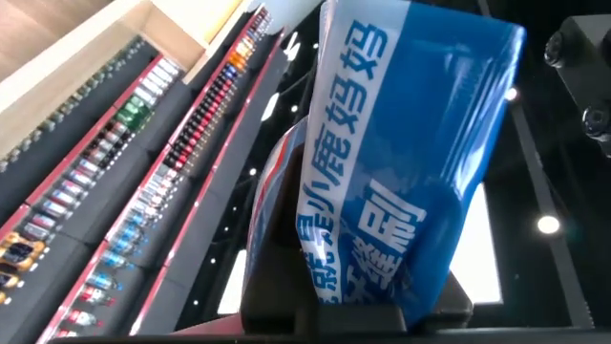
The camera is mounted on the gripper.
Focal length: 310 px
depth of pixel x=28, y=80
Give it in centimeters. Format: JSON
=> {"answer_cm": 43.2}
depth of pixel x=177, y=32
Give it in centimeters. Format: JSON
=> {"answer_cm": 82.1}
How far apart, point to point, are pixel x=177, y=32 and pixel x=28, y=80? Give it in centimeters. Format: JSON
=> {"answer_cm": 45.8}
